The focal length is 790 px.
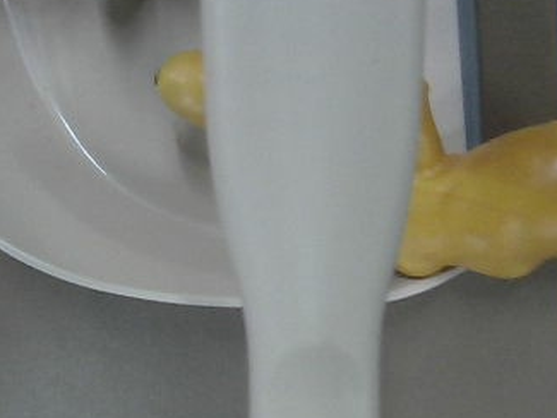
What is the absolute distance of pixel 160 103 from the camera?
0.886 ft

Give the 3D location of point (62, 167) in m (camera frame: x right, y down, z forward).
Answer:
(-0.075, -0.015, 0.276)

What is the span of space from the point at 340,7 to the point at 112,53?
0.18 metres

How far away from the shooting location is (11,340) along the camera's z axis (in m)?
0.32

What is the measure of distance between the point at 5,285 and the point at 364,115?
24.0 centimetres

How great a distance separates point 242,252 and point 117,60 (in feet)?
0.56

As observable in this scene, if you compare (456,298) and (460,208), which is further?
(456,298)

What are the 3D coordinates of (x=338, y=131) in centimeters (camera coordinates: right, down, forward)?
(0.8, -1.1, 11.2)

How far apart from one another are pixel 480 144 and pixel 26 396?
0.21 meters

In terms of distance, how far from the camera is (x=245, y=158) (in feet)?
0.38

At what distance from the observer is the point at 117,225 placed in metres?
0.27

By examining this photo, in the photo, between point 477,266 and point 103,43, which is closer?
point 477,266

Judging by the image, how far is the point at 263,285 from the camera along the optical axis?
0.12 metres

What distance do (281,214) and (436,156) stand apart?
116mm

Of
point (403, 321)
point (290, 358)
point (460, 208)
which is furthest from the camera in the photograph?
point (403, 321)

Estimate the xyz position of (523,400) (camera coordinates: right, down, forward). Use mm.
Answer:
(77, 60, 247)

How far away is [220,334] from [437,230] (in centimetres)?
9.9

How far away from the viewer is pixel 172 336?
0.29 metres

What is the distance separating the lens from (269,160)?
0.11 meters

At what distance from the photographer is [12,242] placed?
0.774 ft

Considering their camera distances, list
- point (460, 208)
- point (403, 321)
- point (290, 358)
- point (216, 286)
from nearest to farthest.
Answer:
1. point (290, 358)
2. point (460, 208)
3. point (216, 286)
4. point (403, 321)

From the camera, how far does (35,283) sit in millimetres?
309

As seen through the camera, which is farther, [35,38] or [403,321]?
[35,38]
